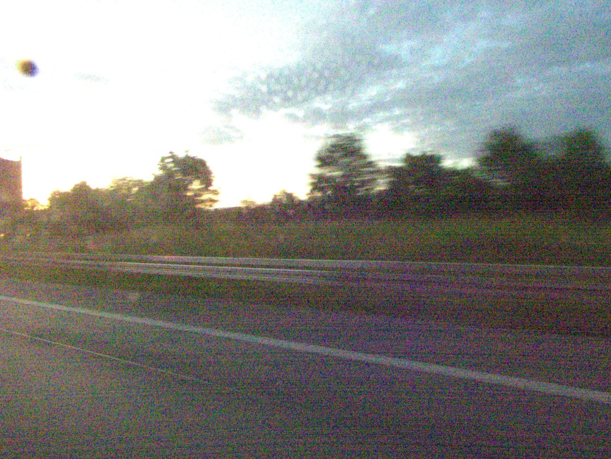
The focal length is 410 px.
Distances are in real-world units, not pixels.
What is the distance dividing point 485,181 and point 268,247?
34.8m

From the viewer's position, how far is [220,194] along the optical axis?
52.8m

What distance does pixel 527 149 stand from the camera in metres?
37.8

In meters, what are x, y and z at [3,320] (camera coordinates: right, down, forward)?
(-5.58, 1.62, 8.19)

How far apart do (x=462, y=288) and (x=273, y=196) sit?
64.9 m

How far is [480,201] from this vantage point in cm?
4034

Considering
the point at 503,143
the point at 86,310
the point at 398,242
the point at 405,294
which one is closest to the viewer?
the point at 405,294

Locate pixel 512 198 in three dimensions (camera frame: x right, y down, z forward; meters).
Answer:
(19.03, -2.73, 36.41)

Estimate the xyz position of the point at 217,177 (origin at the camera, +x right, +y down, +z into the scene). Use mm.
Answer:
(-11779, -6809, 57127)

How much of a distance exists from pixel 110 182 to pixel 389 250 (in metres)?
64.4

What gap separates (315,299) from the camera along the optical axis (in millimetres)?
9302

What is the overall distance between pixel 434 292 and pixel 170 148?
171 feet

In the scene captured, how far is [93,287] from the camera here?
531 inches

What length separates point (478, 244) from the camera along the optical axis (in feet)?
36.7

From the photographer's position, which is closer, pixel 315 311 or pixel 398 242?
pixel 315 311

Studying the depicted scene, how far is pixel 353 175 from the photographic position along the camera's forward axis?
26.0 m

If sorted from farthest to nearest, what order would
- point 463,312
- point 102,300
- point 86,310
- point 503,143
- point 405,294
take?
point 503,143
point 102,300
point 86,310
point 405,294
point 463,312

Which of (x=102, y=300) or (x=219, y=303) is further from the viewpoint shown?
(x=102, y=300)

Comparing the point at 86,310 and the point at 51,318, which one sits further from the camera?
the point at 86,310

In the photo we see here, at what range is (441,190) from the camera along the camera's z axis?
4401 centimetres

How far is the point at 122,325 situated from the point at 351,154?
21.0 meters

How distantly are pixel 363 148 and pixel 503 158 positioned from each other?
20.9 m

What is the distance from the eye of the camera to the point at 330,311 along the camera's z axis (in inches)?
332
